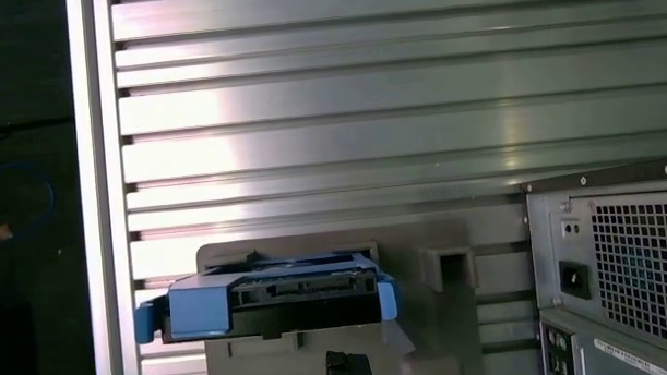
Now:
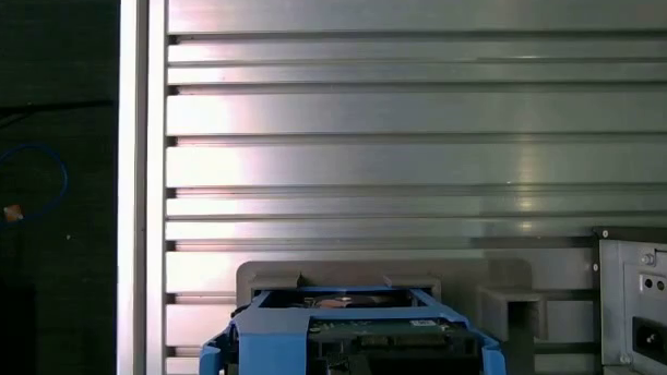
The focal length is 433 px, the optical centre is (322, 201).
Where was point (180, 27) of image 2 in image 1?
[126, 34]
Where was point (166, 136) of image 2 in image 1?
[121, 136]
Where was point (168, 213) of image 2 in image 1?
[129, 206]
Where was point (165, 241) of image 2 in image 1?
[128, 232]
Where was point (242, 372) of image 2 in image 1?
[173, 322]
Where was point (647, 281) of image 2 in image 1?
[567, 227]
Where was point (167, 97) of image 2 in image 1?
[119, 100]
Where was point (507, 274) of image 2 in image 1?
[445, 234]
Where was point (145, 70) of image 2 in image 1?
[96, 76]
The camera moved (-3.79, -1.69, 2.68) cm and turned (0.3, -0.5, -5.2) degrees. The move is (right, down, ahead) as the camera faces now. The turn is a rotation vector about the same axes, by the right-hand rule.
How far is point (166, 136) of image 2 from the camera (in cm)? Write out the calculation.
Same point in image 1: (121, 136)
Lens distortion: small
Corrected for the turn = (121, 136) rotated by (-0.3, 0.5, 5.2) degrees = (132, 121)
Parallax in x = 132 - 166 = -34 px
Pixels from centre = 132 - 322 = -190 px
Depth = (focal length * move right - pixels from centre * move ahead) / parallax = (433 * (-3.79) - (-190) * 2.68) / (-34) = (-1641.07 - (-509.2)) / (-34) = -1131.87 / (-34) = 33.3 cm
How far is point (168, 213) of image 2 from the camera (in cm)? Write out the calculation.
Same point in image 1: (129, 206)
Lens distortion: small
Corrected for the turn = (129, 206) rotated by (-0.3, 0.5, 5.2) degrees = (134, 191)
Parallax in x = 134 - 168 = -34 px
Pixels from centre = 134 - 322 = -188 px
Depth = (focal length * move right - pixels from centre * move ahead) / parallax = (433 * (-3.79) - (-188) * 2.68) / (-34) = (-1641.07 - (-503.84)) / (-34) = -1137.23 / (-34) = 33.4 cm
